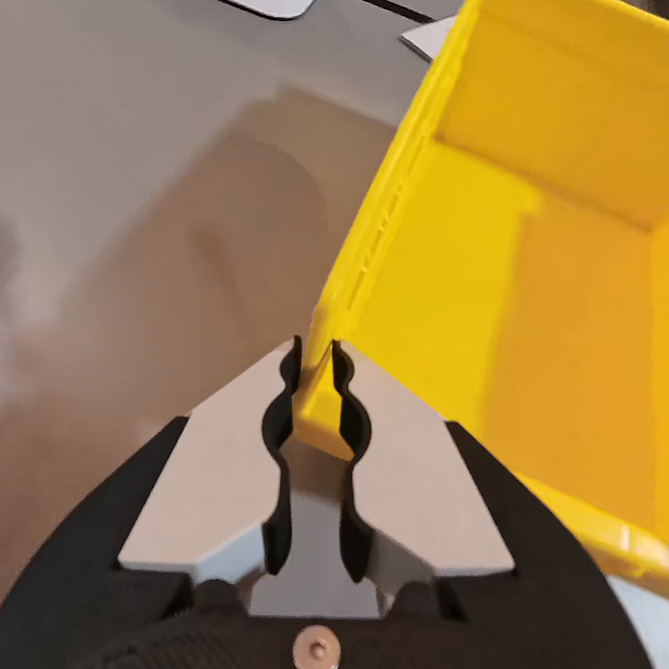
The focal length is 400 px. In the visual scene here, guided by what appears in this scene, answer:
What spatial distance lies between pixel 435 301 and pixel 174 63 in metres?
0.273

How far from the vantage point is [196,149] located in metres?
0.282

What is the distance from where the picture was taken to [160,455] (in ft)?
0.266

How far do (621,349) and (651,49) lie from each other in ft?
0.581

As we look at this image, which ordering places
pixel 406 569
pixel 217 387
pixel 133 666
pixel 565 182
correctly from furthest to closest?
pixel 565 182, pixel 217 387, pixel 406 569, pixel 133 666

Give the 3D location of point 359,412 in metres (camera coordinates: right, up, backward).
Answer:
(0.006, -0.020, -0.098)

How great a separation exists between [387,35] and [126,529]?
47.5 cm

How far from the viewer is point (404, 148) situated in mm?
170

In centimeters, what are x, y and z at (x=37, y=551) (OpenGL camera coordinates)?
(-4.9, -3.6, -6.0)

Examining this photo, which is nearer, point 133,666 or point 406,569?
point 133,666

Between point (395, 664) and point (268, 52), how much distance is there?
1.377ft

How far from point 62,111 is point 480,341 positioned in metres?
0.309

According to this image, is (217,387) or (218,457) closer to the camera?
(218,457)

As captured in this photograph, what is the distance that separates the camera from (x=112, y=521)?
0.066 meters

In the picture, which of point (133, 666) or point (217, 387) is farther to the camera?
point (217, 387)

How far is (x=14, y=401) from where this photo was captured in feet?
0.570

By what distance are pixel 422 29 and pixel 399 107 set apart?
0.429ft

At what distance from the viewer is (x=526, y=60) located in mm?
288

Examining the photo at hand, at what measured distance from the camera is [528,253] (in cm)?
29.2

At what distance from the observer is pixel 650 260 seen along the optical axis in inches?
12.28

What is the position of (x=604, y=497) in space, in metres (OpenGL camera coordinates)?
(0.141, -0.087, -0.206)

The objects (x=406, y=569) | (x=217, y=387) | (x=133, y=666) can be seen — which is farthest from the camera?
(x=217, y=387)

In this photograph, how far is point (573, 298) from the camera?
0.277 metres
